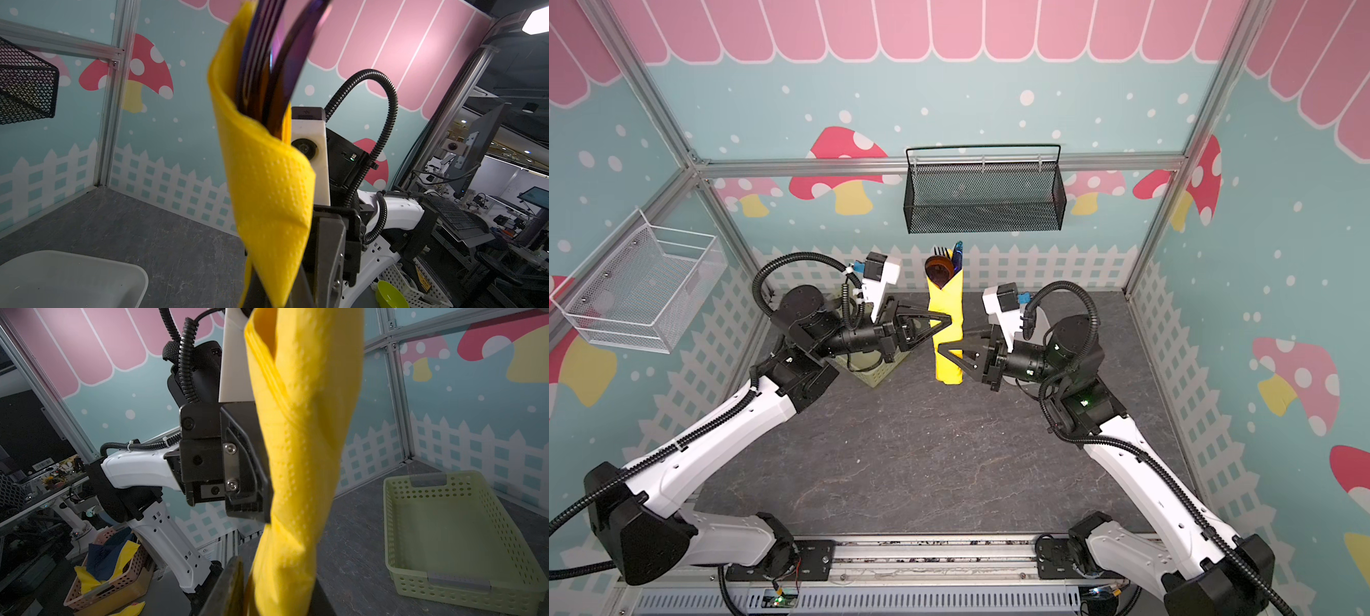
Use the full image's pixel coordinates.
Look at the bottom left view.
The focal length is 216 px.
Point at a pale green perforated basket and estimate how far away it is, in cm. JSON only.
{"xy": [459, 540], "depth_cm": 48.2}
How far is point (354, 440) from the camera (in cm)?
81.1
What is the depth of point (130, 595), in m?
0.697
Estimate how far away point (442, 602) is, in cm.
40.0
